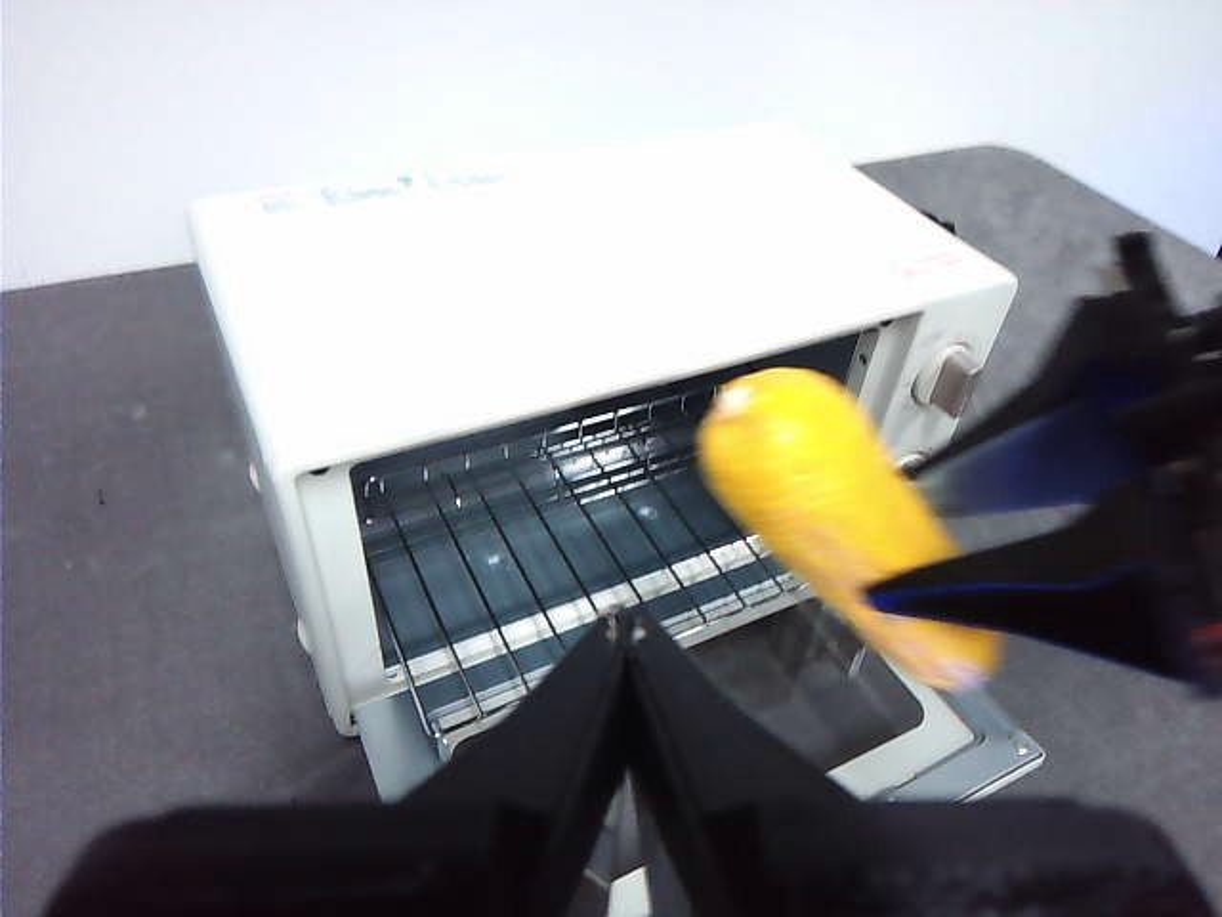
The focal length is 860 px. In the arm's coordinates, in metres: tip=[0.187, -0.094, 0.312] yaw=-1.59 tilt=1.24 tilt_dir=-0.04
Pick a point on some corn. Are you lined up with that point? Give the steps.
Corn: at (831, 505)
Where the gripper would land if lowered vertically: below the picture
Error right in the picture ≈ 0.063 m
Error up in the picture ≈ 0.108 m
Picture right, in the arm's axes = (cos(yaw), sin(yaw)) = (cos(-1.59), sin(-1.59)) = (-0.019, -1.000)
Picture up, in the arm's axes = (-sin(yaw), cos(yaw)) = (1.000, -0.019)
Move = error right × picture right + error up × picture up = 0.063 × (-0.019, -1.000) + 0.108 × (1.000, -0.019) = (0.107, -0.065) m
Goal = tip + move = (0.187, -0.094) + (0.107, -0.065) = (0.294, -0.159) m
Distance to move = √(0.107² + (-0.065)²) = 0.125 m
Lined up (within 0.02 m)? 0.125 ≥ 0.02, so no
